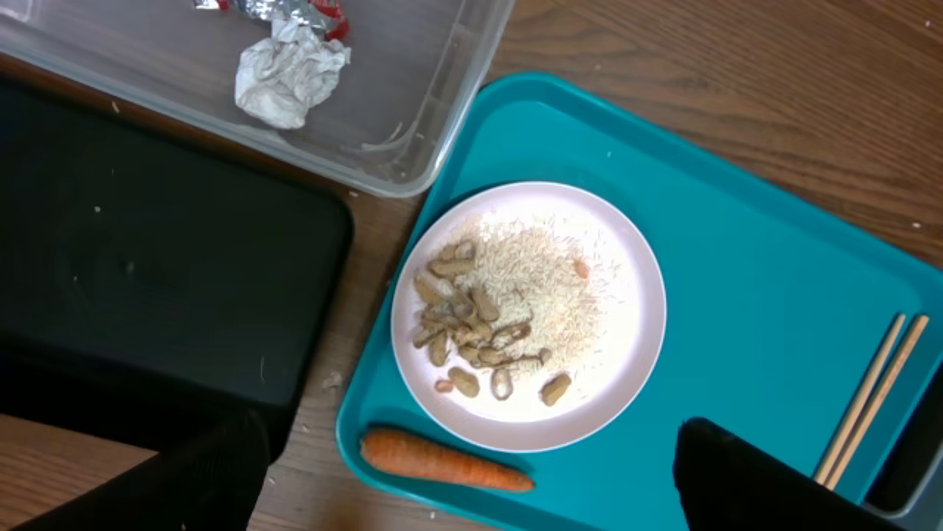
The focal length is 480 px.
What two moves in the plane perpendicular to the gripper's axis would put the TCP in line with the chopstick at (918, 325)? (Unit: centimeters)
It's 34.9 centimeters right and 13.2 centimeters down.

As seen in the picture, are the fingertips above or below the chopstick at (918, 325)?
In the picture, the fingertips are below the chopstick at (918, 325).

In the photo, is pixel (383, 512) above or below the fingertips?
In the photo, pixel (383, 512) is below the fingertips.

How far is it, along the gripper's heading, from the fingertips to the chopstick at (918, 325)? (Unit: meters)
0.243 meters more.

